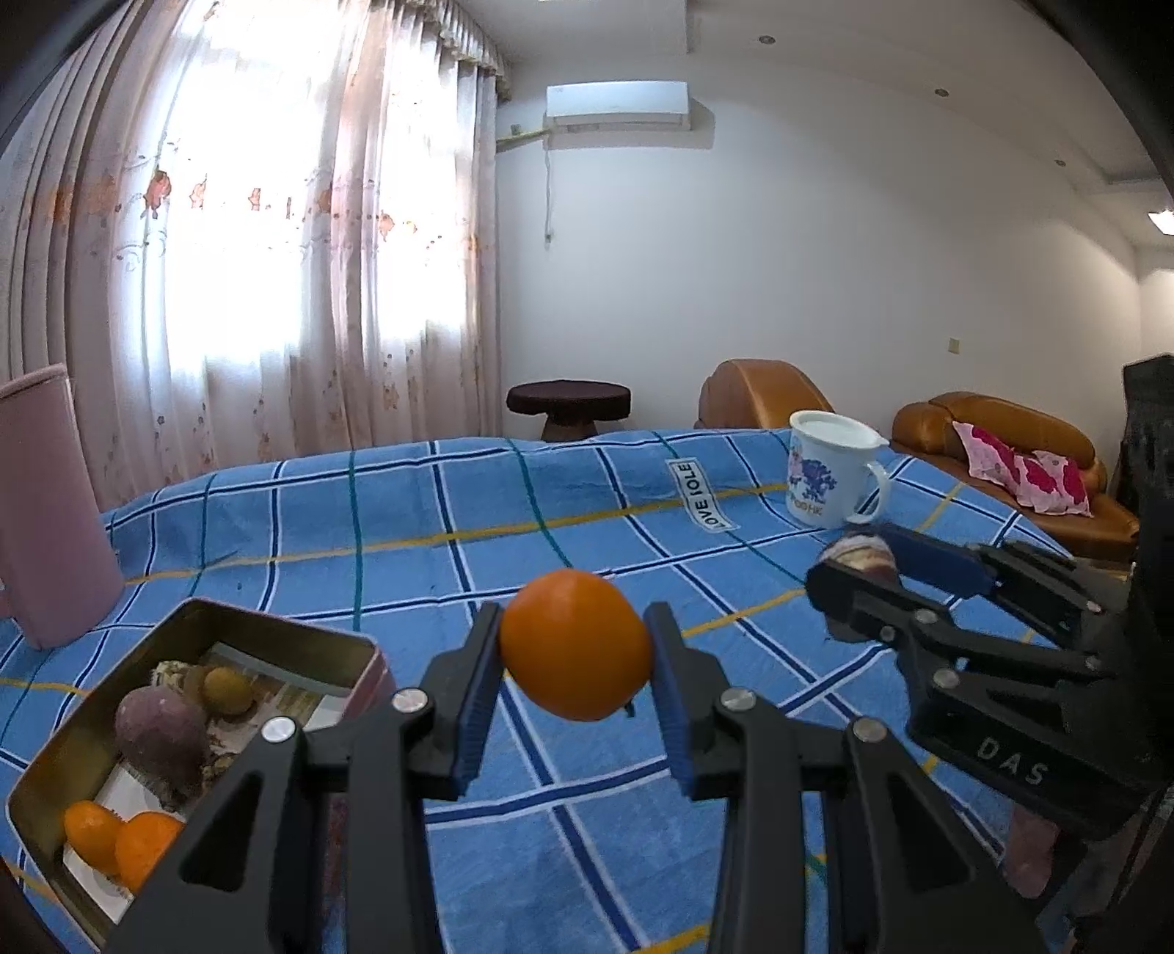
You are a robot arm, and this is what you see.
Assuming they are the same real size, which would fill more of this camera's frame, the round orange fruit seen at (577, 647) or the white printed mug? the round orange fruit
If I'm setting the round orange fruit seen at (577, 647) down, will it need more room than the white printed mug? no
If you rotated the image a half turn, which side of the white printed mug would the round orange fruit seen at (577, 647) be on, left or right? right
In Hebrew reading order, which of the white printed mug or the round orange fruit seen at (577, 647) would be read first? the white printed mug
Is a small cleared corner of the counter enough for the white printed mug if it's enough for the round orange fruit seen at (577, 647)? no
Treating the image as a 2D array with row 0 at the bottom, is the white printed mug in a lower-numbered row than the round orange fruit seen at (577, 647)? no
